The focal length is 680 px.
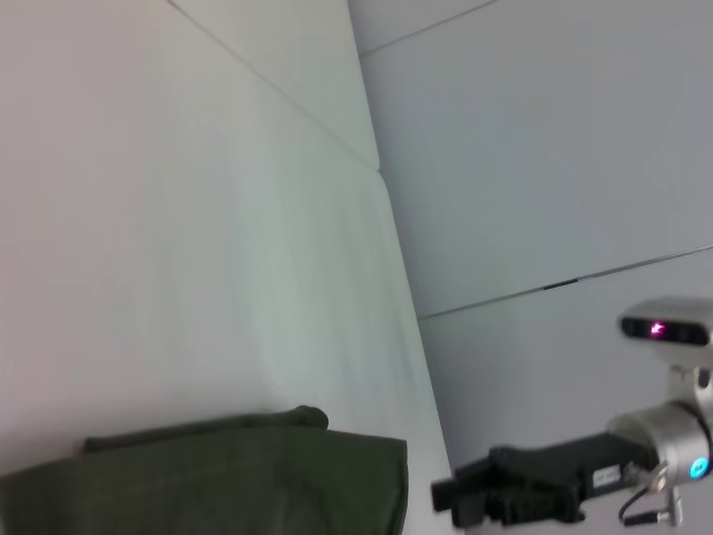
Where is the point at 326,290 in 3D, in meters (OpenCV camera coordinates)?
(-0.019, 0.016, 0.603)

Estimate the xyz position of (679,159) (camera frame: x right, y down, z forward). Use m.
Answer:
(0.380, -0.129, 0.788)

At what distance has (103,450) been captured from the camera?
281mm

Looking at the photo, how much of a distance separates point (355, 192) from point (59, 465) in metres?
0.55

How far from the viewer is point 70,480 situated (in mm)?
256

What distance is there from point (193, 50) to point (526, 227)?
504 mm

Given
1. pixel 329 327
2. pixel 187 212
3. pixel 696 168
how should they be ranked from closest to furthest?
pixel 187 212 < pixel 329 327 < pixel 696 168

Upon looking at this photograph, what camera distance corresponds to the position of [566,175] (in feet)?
2.73

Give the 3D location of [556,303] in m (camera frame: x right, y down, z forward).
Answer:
(0.252, 0.039, 0.827)

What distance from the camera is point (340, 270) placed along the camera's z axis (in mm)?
648

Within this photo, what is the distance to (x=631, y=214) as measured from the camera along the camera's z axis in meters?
0.80

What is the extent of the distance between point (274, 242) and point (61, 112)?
0.21 m

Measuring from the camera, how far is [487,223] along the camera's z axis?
2.842ft

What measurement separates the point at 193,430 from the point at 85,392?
79mm

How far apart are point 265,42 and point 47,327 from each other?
1.326ft

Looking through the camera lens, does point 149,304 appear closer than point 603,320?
Yes

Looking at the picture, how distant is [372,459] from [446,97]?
0.59m

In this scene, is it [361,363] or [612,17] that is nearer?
[361,363]

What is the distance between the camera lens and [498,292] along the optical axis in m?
0.85

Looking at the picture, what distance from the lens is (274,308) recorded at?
494 millimetres

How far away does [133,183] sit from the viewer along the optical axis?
373 millimetres

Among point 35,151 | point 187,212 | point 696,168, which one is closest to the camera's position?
point 35,151

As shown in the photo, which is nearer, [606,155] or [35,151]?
[35,151]
